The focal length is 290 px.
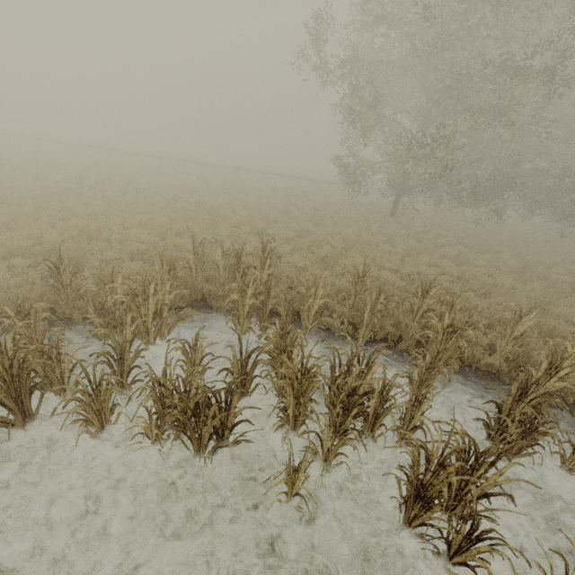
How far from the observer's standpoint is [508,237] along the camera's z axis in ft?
61.5

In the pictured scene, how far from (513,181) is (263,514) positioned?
20.1m

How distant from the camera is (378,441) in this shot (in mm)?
4988

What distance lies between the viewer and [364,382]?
14.2ft

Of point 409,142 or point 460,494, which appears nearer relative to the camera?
point 460,494

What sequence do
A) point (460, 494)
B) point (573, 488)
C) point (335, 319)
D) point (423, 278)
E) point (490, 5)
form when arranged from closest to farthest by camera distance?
point (460, 494), point (573, 488), point (335, 319), point (423, 278), point (490, 5)

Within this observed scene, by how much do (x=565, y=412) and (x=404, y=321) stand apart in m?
3.47

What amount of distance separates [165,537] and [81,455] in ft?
5.80

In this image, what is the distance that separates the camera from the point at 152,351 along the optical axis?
19.7 feet

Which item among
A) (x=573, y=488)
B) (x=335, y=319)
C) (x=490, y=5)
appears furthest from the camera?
(x=490, y=5)

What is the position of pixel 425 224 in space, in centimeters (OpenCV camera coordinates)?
(916, -421, 1909)

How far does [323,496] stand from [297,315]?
4.19 meters

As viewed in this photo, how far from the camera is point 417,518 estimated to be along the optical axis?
347 centimetres

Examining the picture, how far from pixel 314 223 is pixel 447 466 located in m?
14.1

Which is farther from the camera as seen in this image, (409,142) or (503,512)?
(409,142)

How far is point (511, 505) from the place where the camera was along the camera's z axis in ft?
14.0

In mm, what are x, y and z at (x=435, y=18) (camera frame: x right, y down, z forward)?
(5546, -10098, 10789)

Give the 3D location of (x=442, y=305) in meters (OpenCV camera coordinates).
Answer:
(3.55, 0.40, 6.59)

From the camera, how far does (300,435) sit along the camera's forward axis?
4504mm

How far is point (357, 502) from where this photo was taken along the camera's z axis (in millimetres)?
4145

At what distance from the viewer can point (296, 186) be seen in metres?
29.2

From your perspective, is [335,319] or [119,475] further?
[335,319]
